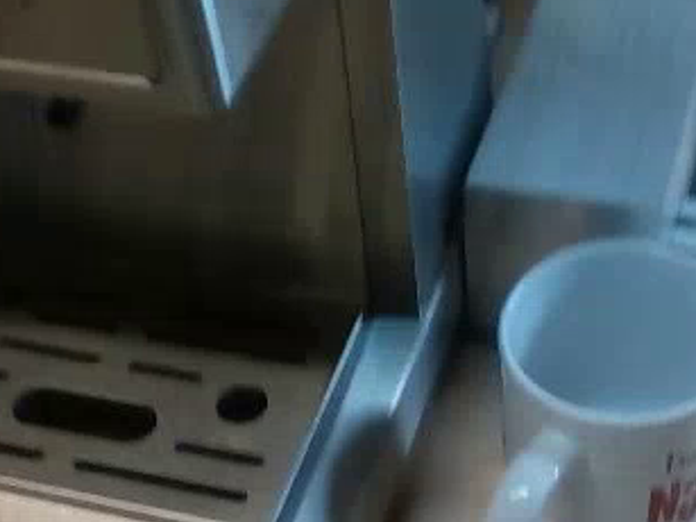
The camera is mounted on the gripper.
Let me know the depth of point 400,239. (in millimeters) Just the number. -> 504
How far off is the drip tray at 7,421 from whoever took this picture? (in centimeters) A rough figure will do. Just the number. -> 50
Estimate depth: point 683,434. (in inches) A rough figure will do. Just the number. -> 17
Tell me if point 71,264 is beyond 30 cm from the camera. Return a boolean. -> true
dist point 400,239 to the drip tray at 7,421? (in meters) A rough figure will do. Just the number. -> 0.16
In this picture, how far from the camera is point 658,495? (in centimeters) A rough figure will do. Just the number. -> 45
